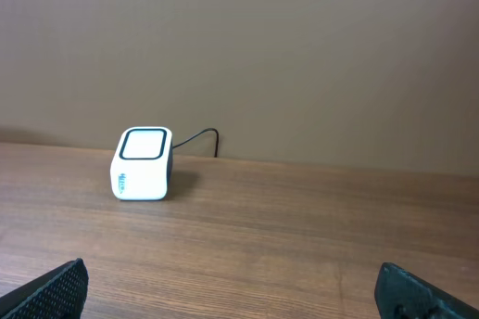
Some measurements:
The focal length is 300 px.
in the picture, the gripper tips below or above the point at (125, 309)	Above.
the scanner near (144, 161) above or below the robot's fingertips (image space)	Above.
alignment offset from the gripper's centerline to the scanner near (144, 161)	Left: 142 millimetres, down: 121 millimetres.
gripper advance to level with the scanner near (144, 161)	366 millimetres.
